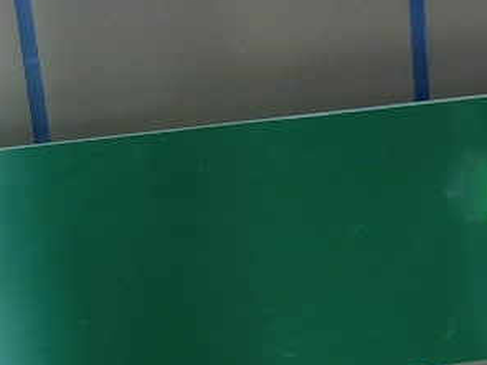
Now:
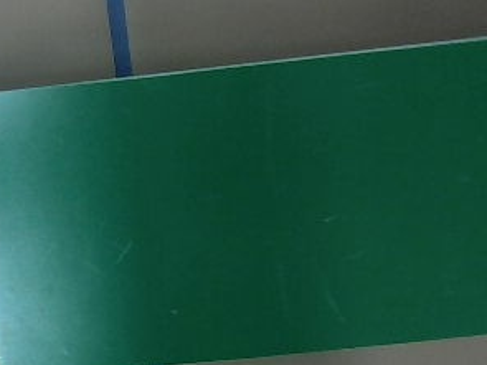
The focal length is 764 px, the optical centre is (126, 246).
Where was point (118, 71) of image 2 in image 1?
[36, 133]
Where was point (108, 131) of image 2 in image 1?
[26, 194]
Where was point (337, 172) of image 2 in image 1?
[238, 230]
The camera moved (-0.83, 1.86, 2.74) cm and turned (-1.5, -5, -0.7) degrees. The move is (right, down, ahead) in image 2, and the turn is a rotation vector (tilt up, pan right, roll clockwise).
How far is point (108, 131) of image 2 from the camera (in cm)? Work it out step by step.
In image 1: (26, 194)
Lens distortion: small
Corrected for the turn = (26, 194) rotated by (1.5, 5, 0.7) degrees = (94, 174)
Disparity in y = 174 - 131 = 43 px
Pixels from centre = 174 - 246 = -72 px
Depth = (focal length · move down - pixels from centre · move ahead) / disparity = (764 · 1.86 - (-72) · 2.74) / 43 = (1421.04 - (-197.28)) / 43 = 1618.32 / 43 = 37.6 cm
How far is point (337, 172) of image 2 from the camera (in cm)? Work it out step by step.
In image 1: (238, 230)
Lens distortion: small
Corrected for the turn = (238, 230) rotated by (1.5, 5, 0.7) degrees = (308, 211)
Disparity in y = 211 - 172 = 39 px
Pixels from centre = 211 - 246 = -35 px
Depth = (focal length · move down - pixels from centre · move ahead) / disparity = (764 · 1.86 - (-35) · 2.74) / 39 = (1421.04 - (-95.9)) / 39 = 1516.94 / 39 = 38.9 cm
